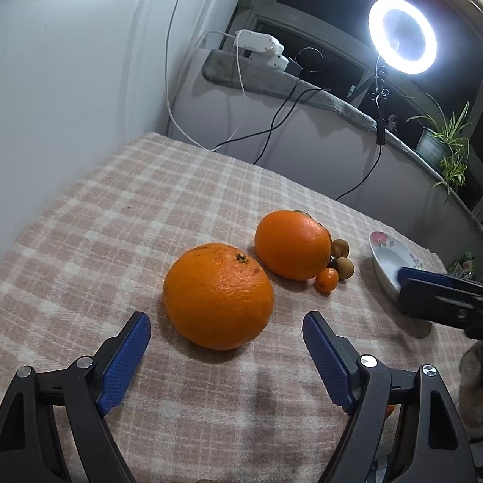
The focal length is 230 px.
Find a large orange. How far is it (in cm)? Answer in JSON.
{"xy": [218, 298], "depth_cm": 12.3}
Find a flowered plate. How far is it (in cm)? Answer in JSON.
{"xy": [391, 255], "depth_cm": 31.8}
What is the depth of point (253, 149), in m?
0.531
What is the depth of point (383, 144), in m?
0.420
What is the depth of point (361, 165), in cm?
50.7
